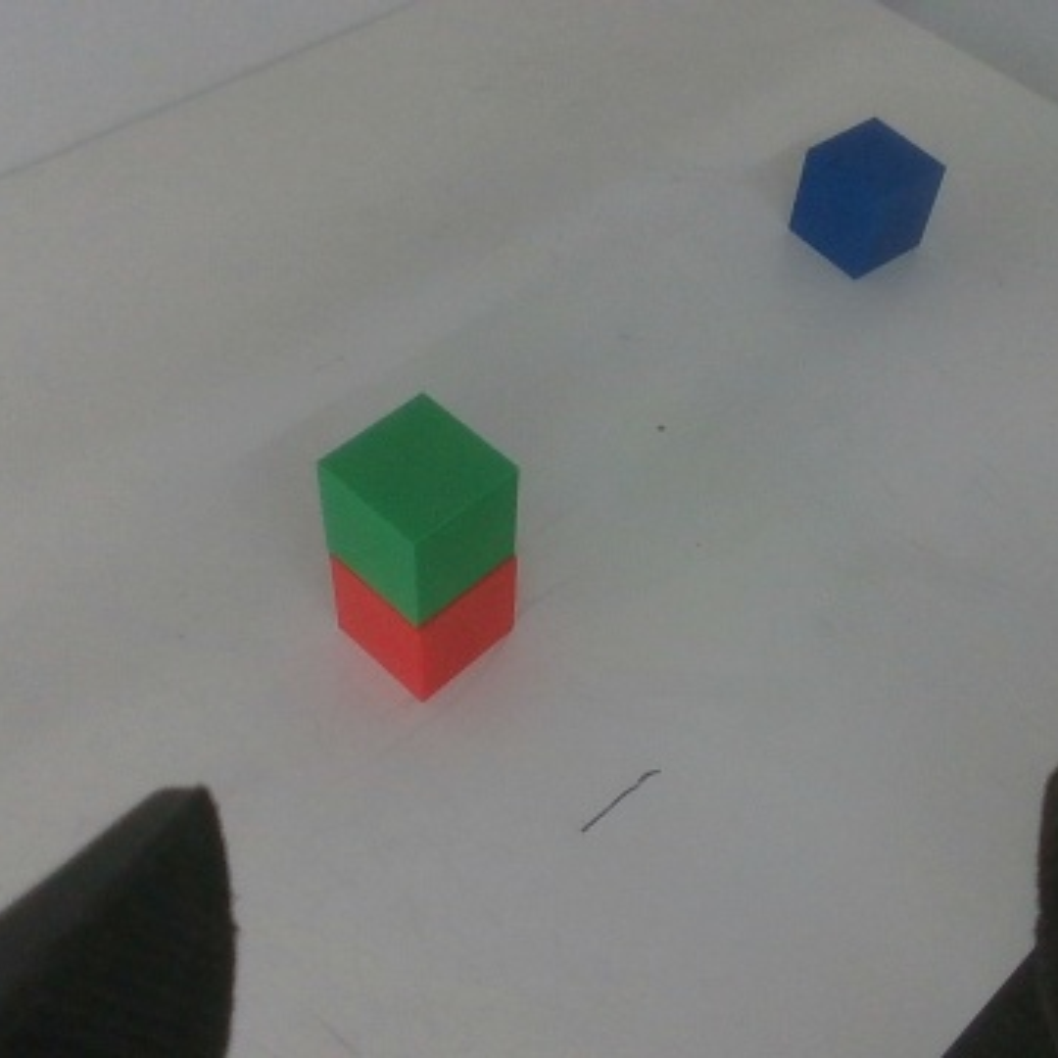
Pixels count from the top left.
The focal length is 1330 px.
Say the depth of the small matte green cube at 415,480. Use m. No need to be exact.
0.46 m.
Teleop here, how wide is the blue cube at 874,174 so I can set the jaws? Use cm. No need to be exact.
7 cm.
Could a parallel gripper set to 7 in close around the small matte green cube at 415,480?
Yes.
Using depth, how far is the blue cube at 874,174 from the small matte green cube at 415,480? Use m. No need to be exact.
0.32 m.
